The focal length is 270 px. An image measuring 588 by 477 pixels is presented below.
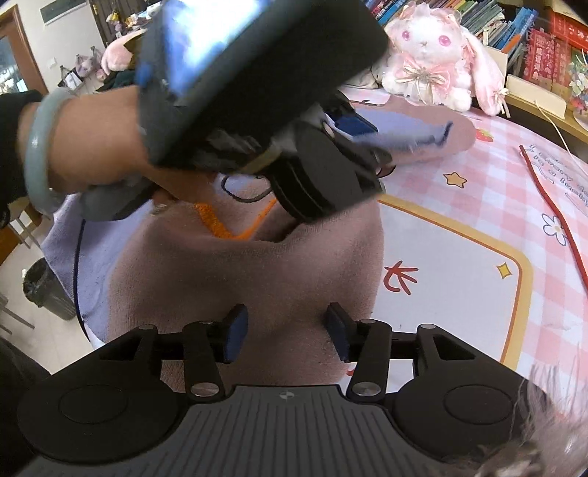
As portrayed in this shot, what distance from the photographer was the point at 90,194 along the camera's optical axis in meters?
0.12

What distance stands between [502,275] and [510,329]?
45 millimetres

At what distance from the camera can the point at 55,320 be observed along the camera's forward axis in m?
1.14

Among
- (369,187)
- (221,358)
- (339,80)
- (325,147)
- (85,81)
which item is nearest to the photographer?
(339,80)

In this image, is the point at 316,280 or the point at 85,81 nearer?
the point at 316,280

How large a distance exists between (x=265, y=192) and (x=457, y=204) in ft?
0.58

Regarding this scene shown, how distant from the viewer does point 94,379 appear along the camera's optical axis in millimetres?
50

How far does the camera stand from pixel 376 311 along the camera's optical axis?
0.17m

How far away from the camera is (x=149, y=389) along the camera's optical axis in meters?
0.05

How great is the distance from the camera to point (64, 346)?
1.02 meters

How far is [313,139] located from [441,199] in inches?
6.61

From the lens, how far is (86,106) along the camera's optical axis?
84mm

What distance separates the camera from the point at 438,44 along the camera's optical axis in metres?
0.26

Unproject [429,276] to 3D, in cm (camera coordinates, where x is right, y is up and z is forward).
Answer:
(10.1, -2.2, 17.2)

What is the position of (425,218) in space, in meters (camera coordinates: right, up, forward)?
(0.116, 0.022, 0.206)

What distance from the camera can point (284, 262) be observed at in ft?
0.46

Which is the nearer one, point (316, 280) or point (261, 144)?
point (261, 144)

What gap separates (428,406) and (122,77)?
1003mm

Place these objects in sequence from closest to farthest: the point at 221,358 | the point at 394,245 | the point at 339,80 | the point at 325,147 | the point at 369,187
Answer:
the point at 339,80 → the point at 221,358 → the point at 325,147 → the point at 369,187 → the point at 394,245

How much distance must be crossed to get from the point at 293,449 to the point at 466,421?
3.6 centimetres

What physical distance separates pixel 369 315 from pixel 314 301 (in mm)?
34

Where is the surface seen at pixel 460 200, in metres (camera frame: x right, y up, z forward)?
(0.160, 0.041, 0.212)

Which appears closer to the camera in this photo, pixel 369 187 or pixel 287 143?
pixel 287 143
